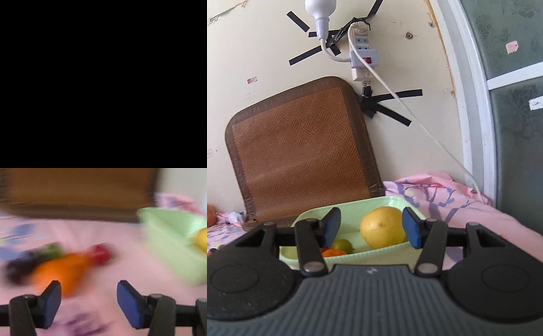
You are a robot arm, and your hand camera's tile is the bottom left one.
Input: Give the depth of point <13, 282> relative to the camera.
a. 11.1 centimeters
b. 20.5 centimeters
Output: b
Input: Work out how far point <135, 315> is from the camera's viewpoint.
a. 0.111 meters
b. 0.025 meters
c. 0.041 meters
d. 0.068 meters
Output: a
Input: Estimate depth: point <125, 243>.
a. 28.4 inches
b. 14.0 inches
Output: b
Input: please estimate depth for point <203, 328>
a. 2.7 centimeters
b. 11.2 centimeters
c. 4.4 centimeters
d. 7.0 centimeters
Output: d
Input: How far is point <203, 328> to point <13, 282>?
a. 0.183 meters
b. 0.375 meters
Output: a
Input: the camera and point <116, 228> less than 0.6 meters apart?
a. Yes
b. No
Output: a
